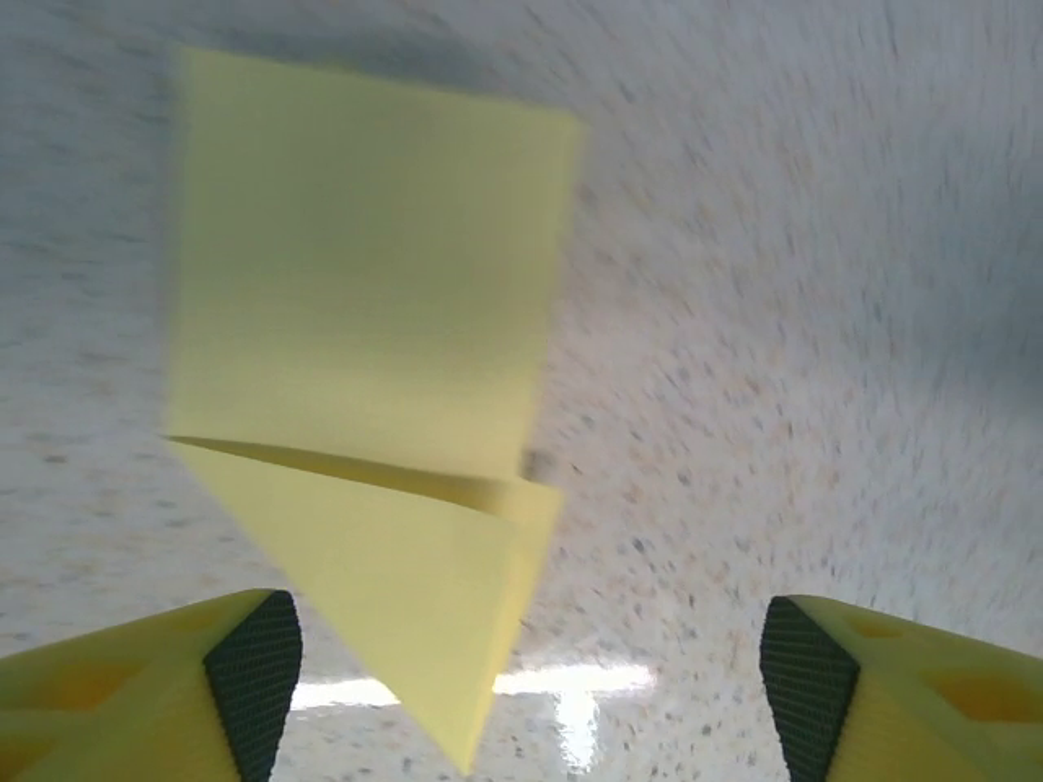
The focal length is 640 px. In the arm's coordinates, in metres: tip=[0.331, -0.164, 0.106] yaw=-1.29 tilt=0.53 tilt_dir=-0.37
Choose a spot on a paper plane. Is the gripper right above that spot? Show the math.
Paper plane: at (367, 473)
Where the gripper would land: (419, 490)
Error right in the picture ≈ -0.015 m
Error up in the picture ≈ 0.005 m
Picture right, in the arm's axes = (cos(yaw), sin(yaw)) = (cos(-1.29), sin(-1.29)) = (0.277, -0.961)
Picture up, in the arm's axes = (-sin(yaw), cos(yaw)) = (0.961, 0.277)
Move = error right × picture right + error up × picture up = -0.015 × (0.277, -0.961) + 0.005 × (0.961, 0.277) = (0.001, 0.016) m
New position = tip + move = (0.331, -0.164) + (0.001, 0.016) = (0.332, -0.148) m
Length of the move = √(0.001² + 0.016²) = 0.016 m
Lined up (within 0.02 m)? 0.016 < 0.02, so yes
